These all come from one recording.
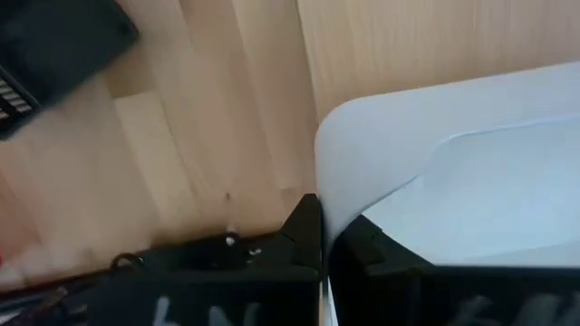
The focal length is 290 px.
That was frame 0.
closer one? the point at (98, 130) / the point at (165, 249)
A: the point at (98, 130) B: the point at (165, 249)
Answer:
A: the point at (98, 130)
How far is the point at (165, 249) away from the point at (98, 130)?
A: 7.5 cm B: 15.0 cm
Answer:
B: 15.0 cm
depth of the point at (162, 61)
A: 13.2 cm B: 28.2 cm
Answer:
B: 28.2 cm
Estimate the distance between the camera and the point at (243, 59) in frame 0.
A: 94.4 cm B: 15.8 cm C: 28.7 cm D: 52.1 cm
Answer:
C: 28.7 cm
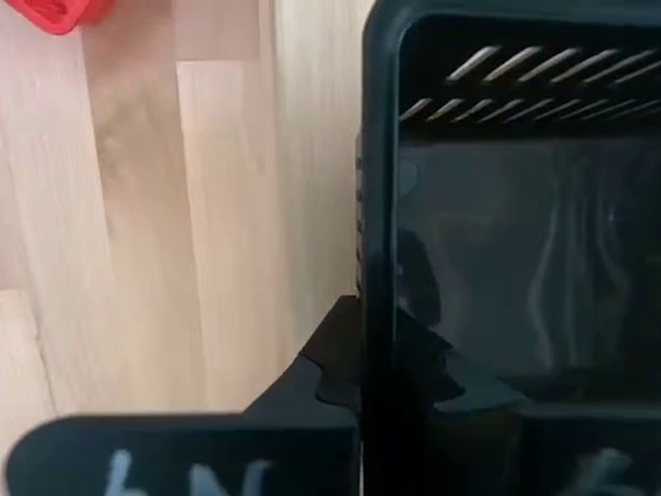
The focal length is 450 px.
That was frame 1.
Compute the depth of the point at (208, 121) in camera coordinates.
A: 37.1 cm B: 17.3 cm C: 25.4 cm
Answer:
C: 25.4 cm
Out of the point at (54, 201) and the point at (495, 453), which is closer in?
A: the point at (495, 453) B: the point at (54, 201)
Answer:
A: the point at (495, 453)
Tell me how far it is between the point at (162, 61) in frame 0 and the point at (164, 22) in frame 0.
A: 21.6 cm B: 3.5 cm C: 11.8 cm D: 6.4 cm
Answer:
B: 3.5 cm
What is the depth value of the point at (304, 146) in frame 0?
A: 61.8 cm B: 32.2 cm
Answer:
B: 32.2 cm
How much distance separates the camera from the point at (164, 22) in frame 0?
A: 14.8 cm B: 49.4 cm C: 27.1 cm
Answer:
C: 27.1 cm
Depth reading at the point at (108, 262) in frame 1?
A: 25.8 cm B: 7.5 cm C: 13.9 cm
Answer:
A: 25.8 cm
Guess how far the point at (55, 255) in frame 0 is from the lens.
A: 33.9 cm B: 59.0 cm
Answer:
A: 33.9 cm
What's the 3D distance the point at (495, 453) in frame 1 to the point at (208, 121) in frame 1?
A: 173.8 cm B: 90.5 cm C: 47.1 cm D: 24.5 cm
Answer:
D: 24.5 cm
